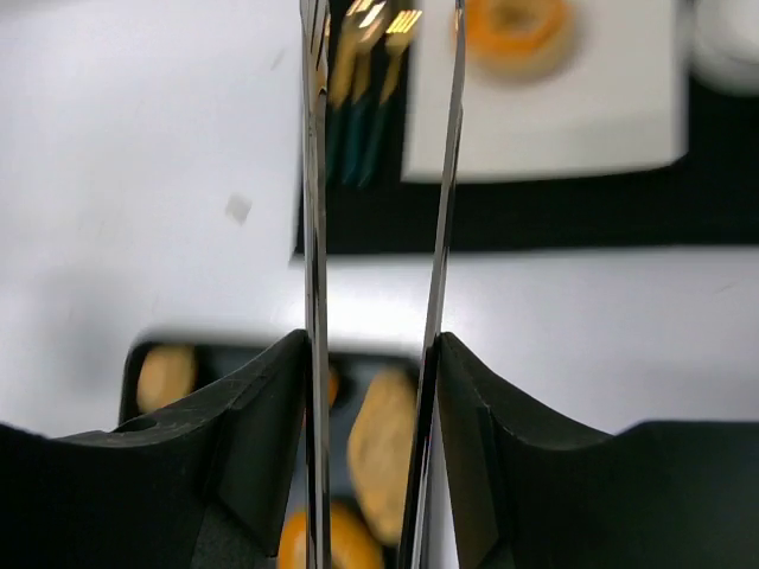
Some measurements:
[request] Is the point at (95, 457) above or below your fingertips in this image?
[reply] below
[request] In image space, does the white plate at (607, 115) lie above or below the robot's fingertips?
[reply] above
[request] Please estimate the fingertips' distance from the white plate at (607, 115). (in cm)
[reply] 30.6 cm
